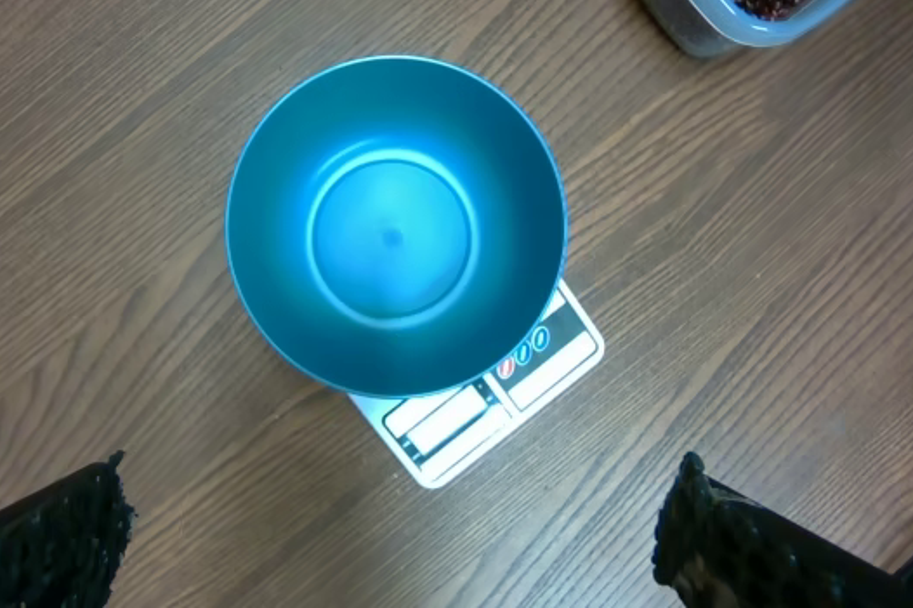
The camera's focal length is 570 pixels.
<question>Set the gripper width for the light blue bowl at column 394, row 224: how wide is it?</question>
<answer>Approx. 166 millimeters.</answer>
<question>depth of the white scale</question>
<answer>Approx. 361 millimeters.</answer>
